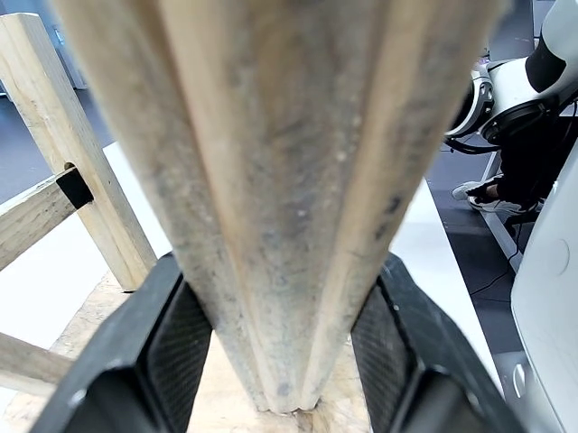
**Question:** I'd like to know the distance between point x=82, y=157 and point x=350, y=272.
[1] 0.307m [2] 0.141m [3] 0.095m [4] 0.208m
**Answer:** 4

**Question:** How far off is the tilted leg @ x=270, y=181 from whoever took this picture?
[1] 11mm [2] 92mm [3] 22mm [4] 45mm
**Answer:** 4

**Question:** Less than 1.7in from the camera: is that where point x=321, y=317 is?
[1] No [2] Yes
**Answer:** 1

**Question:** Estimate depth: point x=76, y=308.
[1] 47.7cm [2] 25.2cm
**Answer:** 2

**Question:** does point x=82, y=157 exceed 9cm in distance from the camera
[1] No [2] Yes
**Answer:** 2

